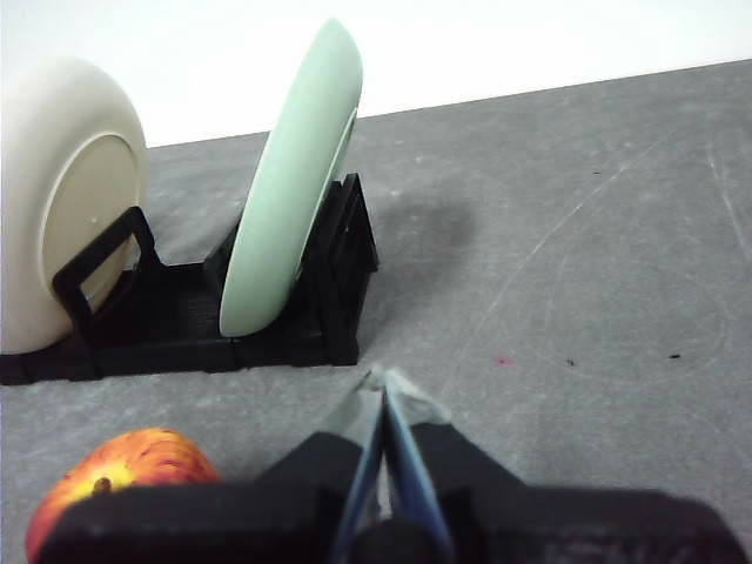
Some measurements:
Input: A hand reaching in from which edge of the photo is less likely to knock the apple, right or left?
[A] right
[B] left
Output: A
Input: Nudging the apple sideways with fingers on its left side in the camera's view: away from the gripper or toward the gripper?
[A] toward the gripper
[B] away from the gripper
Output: A
